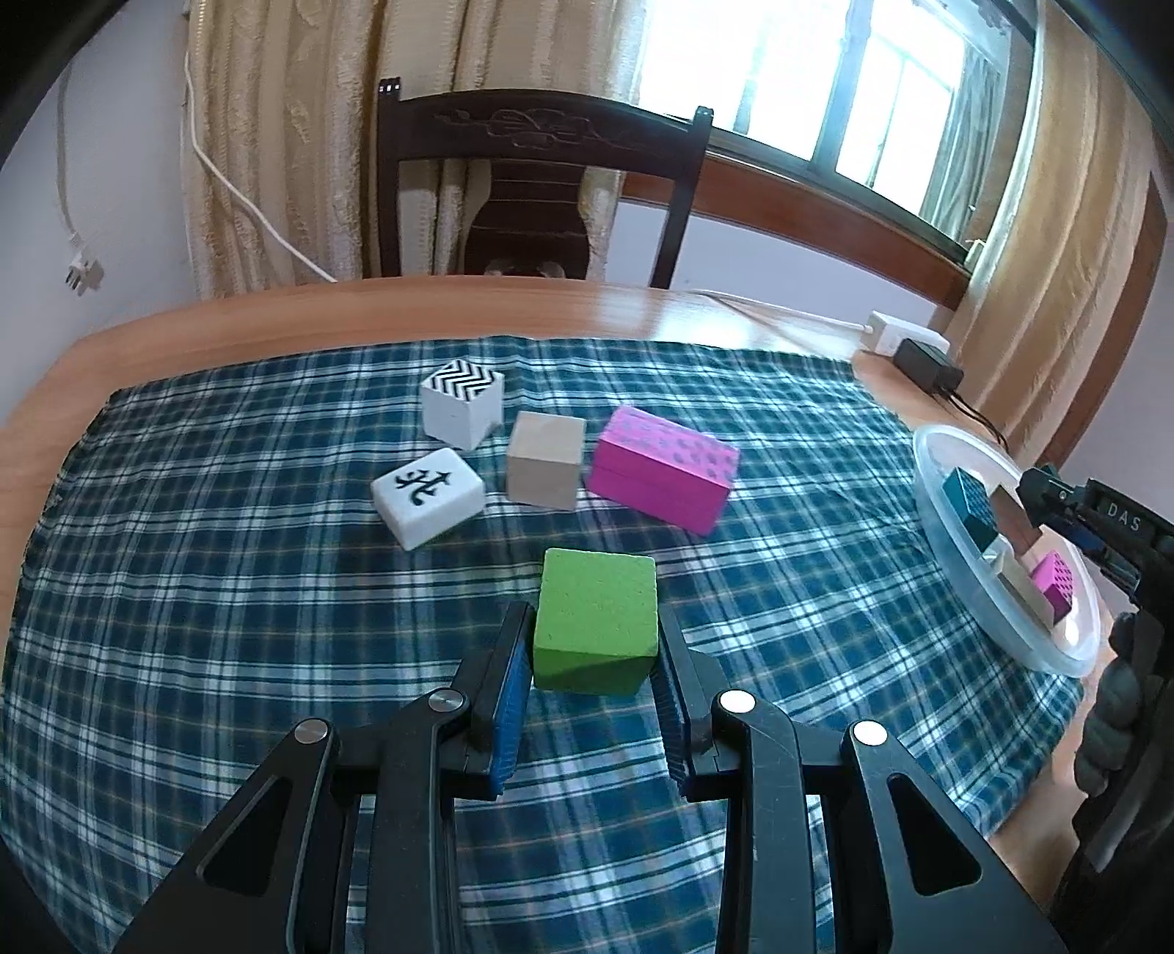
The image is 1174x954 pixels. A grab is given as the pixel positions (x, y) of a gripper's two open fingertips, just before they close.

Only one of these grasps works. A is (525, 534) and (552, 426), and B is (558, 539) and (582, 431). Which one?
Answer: A

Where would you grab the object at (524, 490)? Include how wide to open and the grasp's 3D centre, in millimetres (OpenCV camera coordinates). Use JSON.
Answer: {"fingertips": [[504, 441], [562, 522]], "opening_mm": 55, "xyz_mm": [-25, -8, 197]}

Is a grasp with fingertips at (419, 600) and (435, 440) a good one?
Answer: No

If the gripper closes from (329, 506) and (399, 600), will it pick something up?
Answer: No

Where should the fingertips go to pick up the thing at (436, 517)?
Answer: [[393, 463], [464, 568]]

